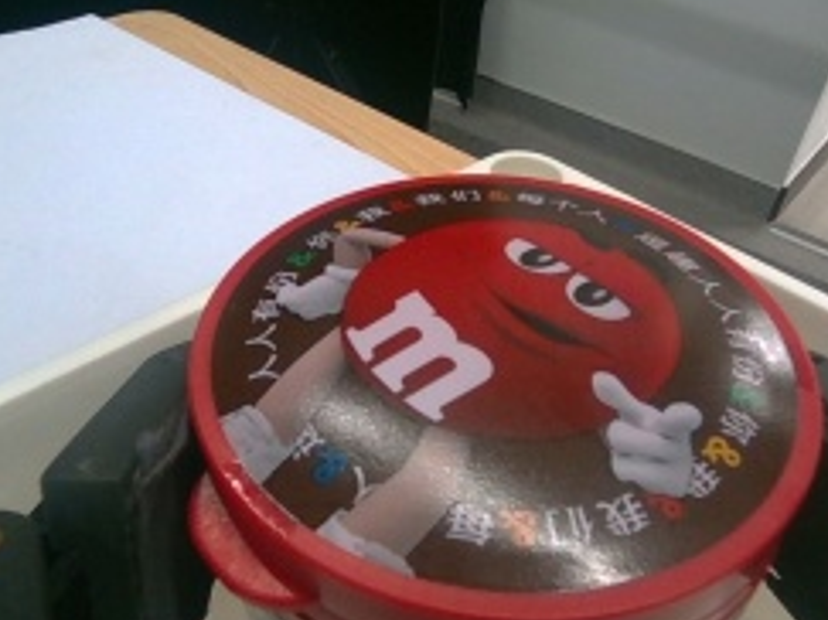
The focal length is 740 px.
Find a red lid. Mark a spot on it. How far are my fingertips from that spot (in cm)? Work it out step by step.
Where the fingertips would meet: at (472, 383), depth ≈ 11.2 cm
Red lid: at (495, 427), depth ≈ 5.8 cm
Ahead = object depth − fingertip depth = 5.8 − 11.2 = -5.4 cm
Right of the fingertips ≈ -0.2 cm
Down from the fingertips ≈ 0.0 cm
Distance = √(ahead² + right² + down²) = √((-5.4)² + (-0.2)² + 0.0²) = 5.4 cm
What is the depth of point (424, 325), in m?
0.066
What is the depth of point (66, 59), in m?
0.382
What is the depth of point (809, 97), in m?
1.341
